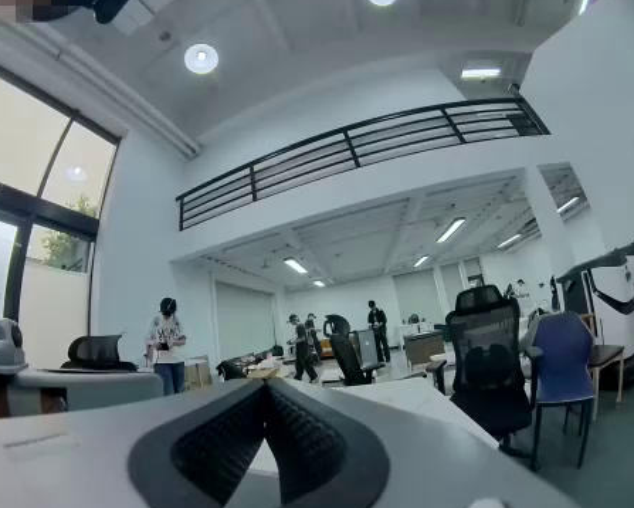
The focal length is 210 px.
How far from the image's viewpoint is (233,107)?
340.8 centimetres

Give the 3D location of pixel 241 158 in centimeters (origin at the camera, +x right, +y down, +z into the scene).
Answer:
(-121.7, -166.7, 336.9)

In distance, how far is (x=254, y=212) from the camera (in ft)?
9.078

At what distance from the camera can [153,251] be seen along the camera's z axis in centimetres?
270.0

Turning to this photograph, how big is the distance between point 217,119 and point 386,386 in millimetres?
4644

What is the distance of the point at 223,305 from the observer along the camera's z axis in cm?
417.5

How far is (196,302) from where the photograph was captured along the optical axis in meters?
3.347

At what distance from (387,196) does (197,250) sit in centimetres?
268.3

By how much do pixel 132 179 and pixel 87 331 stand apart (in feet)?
7.872

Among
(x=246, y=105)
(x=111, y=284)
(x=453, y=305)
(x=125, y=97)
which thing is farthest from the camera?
(x=453, y=305)

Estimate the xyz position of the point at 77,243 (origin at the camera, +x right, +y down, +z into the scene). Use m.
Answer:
(-3.197, -0.237, 1.794)

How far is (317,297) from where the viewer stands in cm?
580.5

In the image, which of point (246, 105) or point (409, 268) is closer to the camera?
point (246, 105)

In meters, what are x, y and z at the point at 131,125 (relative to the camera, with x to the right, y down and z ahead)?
(-3.059, -2.381, 2.574)

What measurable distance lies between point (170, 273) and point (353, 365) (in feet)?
10.236

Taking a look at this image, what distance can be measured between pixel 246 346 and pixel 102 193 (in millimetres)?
4304

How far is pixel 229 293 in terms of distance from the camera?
4494 mm

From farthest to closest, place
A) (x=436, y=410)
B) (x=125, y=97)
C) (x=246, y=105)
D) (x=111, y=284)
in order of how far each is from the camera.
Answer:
(x=246, y=105)
(x=125, y=97)
(x=111, y=284)
(x=436, y=410)

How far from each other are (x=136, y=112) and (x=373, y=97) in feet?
12.883

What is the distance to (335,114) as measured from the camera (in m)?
3.143

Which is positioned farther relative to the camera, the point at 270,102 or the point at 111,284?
the point at 270,102

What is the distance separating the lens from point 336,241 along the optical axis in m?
4.063

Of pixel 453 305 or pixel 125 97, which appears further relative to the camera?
pixel 453 305
